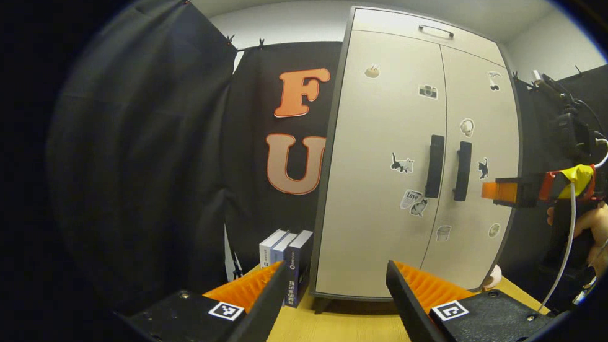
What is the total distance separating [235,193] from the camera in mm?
1067

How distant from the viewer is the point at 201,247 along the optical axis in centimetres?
91.0

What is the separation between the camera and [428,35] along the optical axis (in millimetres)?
362

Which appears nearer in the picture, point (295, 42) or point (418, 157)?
point (418, 157)

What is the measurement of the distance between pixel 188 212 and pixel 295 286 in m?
0.682

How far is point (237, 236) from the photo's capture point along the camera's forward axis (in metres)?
1.073

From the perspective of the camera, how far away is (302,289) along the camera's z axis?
1.776 feet

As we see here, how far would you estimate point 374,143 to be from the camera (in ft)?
1.320

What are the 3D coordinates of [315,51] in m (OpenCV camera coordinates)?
(0.034, -0.807, 0.988)

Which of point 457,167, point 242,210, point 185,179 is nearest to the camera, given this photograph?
point 457,167

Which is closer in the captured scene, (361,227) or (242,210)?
(361,227)

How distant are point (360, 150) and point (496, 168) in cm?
36.2

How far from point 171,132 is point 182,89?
0.245 meters

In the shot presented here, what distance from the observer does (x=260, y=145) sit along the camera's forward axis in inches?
40.77

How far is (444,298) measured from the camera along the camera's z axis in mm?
65

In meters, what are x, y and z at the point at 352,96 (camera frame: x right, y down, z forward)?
(0.106, -0.194, 0.413)

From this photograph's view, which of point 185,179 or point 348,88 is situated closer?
point 348,88

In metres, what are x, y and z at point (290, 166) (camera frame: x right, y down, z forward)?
(-0.066, -0.023, 0.992)

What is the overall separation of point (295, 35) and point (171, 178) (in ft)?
4.078

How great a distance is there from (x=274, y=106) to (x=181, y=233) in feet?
2.923

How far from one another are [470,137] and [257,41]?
1.452 metres

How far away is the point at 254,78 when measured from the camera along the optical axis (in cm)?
106.4

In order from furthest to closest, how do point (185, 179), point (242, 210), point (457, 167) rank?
point (242, 210) → point (185, 179) → point (457, 167)
